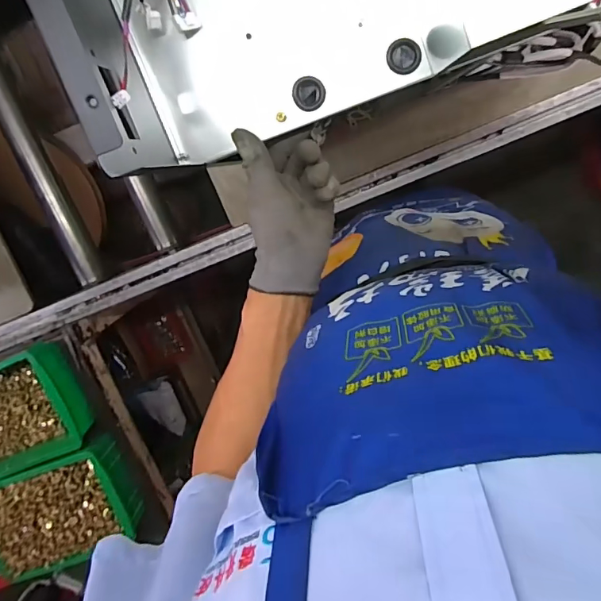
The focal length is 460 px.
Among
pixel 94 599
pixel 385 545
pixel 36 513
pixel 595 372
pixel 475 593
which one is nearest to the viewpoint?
pixel 475 593

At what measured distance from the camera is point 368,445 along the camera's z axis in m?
0.246

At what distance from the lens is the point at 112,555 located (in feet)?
1.318

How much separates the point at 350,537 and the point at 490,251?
0.342 meters

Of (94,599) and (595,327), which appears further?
(94,599)

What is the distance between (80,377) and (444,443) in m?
0.724

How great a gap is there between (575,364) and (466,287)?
115 millimetres

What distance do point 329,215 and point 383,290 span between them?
9.8 cm

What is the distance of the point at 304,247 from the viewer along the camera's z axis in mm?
397

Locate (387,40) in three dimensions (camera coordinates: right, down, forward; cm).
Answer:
(7.6, -22.4, 35.8)

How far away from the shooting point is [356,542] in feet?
0.703

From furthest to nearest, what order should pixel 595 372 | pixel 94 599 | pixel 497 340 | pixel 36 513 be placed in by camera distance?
pixel 36 513 → pixel 94 599 → pixel 497 340 → pixel 595 372

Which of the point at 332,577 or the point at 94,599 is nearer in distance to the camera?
the point at 332,577

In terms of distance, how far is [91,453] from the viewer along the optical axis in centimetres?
80.0

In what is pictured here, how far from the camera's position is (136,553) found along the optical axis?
40.7 centimetres

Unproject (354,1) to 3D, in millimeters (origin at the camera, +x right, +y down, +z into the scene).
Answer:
(47, -256, 351)

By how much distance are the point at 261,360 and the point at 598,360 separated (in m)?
0.268

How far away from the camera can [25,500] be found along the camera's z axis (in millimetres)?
802

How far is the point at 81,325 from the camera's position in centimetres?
82.4

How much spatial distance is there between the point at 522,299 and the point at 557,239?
4.602 ft

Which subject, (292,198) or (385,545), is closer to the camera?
(385,545)

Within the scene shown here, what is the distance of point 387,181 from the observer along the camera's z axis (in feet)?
2.349

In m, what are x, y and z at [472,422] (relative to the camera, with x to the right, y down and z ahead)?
(0.086, 0.057, 0.233)
